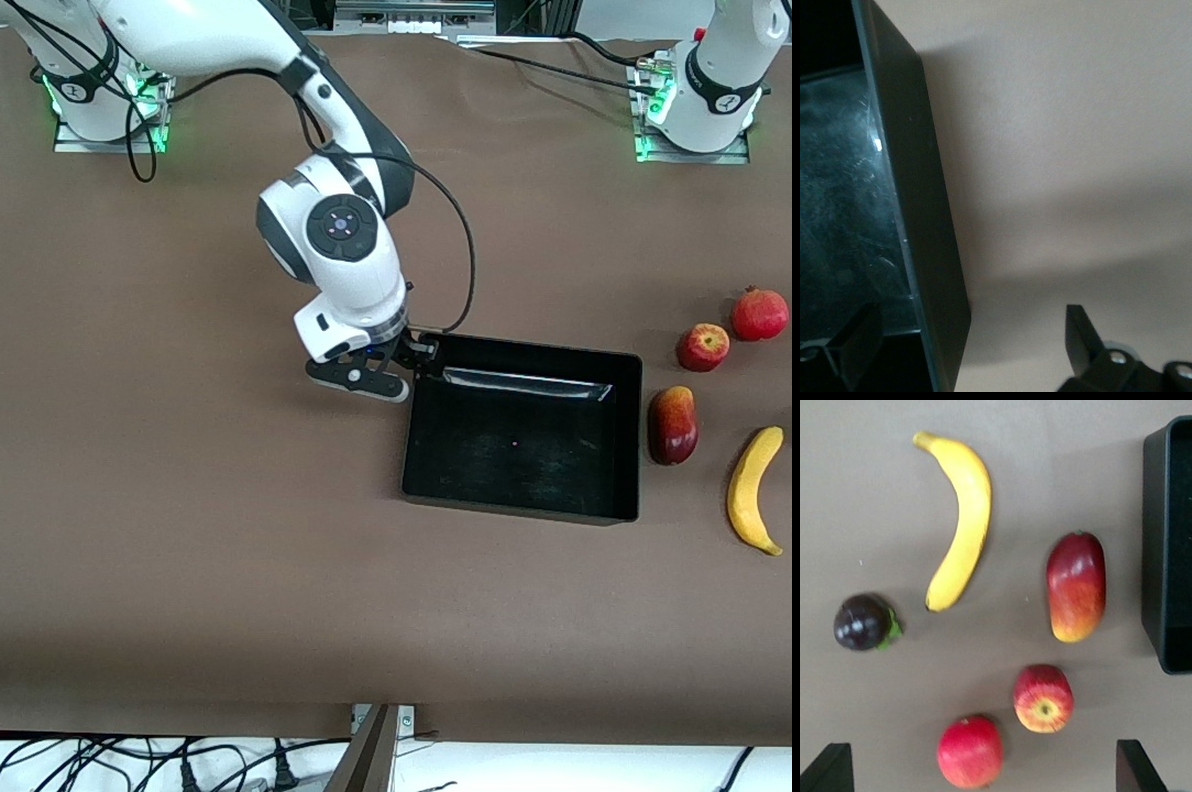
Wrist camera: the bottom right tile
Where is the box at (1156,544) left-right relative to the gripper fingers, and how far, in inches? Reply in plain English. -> For the fingers to line up with the box at (1156,544), the hand should shift 5.8 in to the right.
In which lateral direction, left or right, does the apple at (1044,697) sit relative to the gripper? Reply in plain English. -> Compared with the jaws, the apple at (1044,697) is off to the right.
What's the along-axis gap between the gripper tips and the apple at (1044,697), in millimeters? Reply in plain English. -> Moving straight along its axis, the tool tip reaches the level of the apple at (1044,697) after 313 mm.
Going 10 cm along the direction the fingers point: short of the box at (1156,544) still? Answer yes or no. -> yes
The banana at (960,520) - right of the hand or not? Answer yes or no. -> no
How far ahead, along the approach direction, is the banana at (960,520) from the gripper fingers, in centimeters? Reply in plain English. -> Only counting the approach direction, the banana at (960,520) is forward of the fingertip plane by 31.1 cm.
